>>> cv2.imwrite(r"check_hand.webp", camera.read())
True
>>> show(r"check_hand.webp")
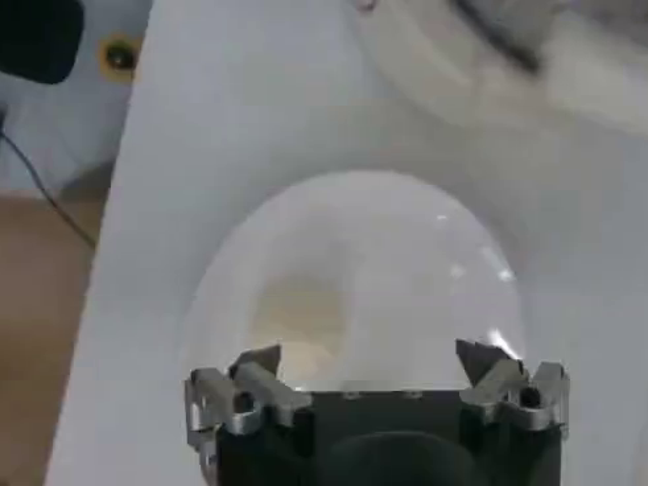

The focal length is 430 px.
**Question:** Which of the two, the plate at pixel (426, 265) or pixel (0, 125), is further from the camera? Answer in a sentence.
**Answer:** Pixel (0, 125) sits farther back.

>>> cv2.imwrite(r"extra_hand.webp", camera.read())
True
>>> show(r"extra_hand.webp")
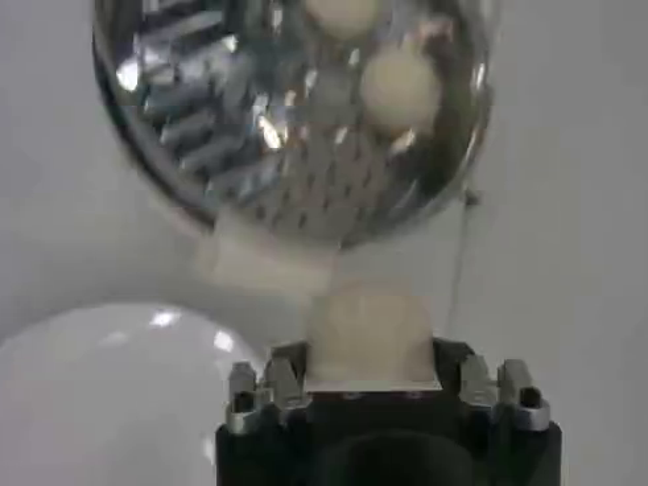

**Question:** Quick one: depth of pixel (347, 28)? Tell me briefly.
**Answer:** Somewhere near 374mm.

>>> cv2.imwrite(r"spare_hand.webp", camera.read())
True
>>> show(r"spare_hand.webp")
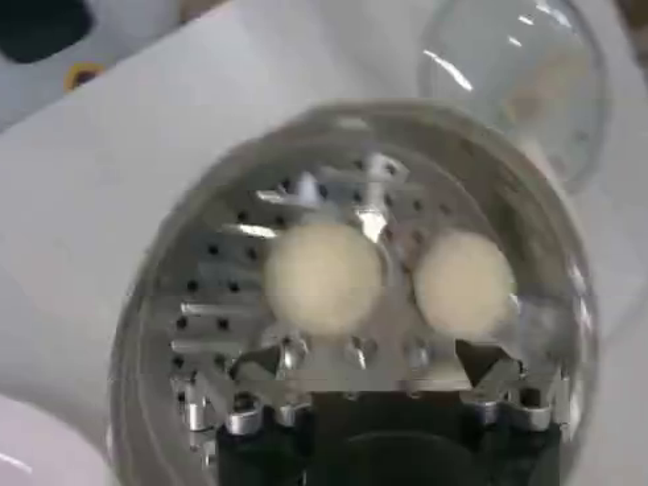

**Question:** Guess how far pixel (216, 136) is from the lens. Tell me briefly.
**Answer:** Roughly 409mm from the viewpoint.

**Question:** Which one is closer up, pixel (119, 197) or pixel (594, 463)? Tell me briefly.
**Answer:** Looks like pixel (119, 197).

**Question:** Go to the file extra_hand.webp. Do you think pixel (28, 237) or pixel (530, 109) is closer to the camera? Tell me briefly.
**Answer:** Pixel (28, 237).

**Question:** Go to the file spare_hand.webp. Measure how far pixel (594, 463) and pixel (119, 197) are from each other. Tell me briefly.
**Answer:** 565mm or so.

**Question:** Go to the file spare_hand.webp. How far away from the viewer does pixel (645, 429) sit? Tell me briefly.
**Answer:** Roughly 449mm.

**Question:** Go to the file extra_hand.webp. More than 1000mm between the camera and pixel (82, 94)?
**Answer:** no

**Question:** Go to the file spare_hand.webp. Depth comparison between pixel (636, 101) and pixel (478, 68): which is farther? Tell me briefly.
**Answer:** Pixel (636, 101), by depth.

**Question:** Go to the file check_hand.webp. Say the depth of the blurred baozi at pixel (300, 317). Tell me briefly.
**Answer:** 391mm.

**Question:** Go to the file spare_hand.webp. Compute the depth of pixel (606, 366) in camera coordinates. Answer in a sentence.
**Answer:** It's 548mm away.

